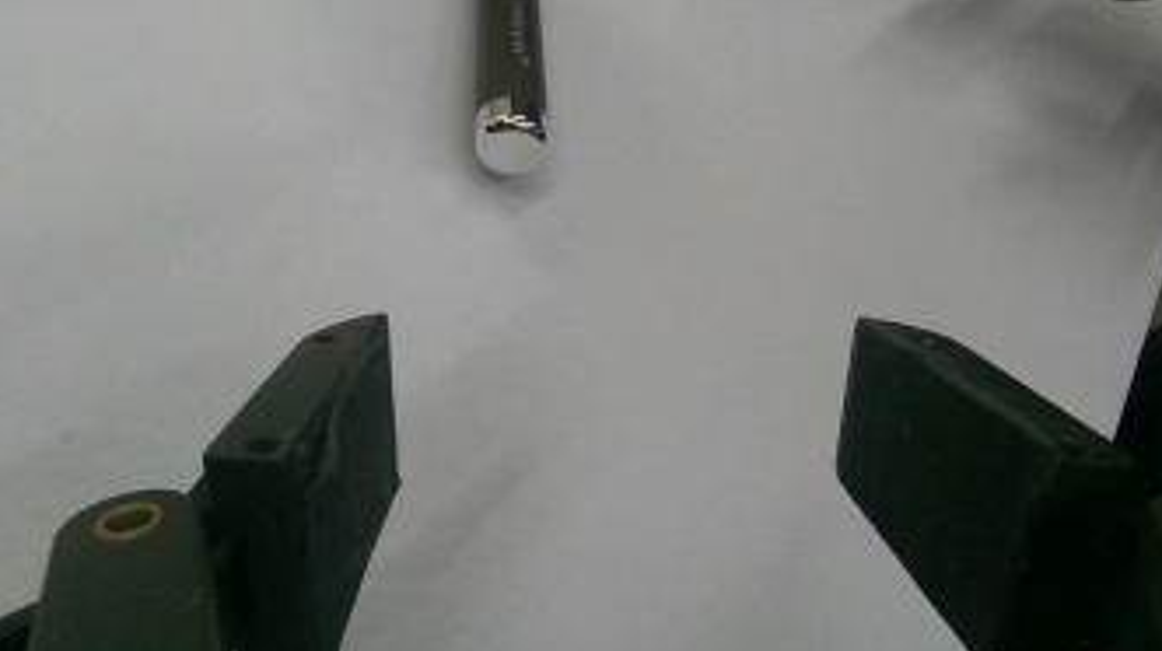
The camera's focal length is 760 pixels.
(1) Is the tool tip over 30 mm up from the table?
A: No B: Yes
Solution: B
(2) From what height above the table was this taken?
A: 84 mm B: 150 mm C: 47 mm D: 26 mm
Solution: B
